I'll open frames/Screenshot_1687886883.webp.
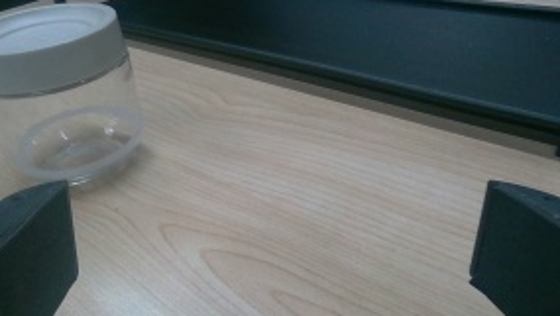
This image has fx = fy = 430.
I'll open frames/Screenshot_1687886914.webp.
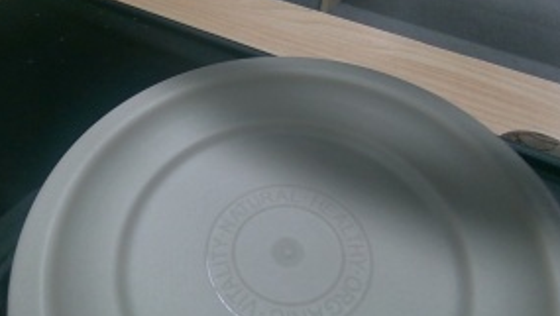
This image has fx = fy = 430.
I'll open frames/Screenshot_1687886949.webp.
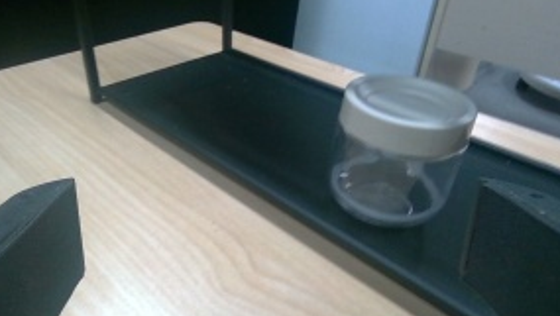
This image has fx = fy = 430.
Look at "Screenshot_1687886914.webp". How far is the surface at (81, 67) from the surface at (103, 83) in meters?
0.023
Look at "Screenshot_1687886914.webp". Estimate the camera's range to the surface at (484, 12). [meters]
1.643
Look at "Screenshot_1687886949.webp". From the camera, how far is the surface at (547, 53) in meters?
1.359
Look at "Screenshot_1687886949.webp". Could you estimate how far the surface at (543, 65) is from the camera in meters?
1.380
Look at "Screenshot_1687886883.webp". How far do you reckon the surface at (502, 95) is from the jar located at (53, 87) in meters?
0.255
